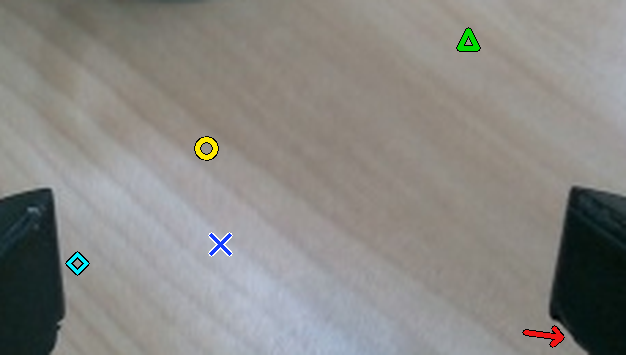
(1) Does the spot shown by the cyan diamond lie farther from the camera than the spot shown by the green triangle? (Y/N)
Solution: N
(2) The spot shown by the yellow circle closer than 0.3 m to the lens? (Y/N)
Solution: Y
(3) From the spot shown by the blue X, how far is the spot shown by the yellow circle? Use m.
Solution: 0.03
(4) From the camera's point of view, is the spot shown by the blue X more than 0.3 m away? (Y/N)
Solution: N
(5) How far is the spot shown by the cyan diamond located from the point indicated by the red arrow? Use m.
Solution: 0.12
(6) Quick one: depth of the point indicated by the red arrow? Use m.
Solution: 0.15
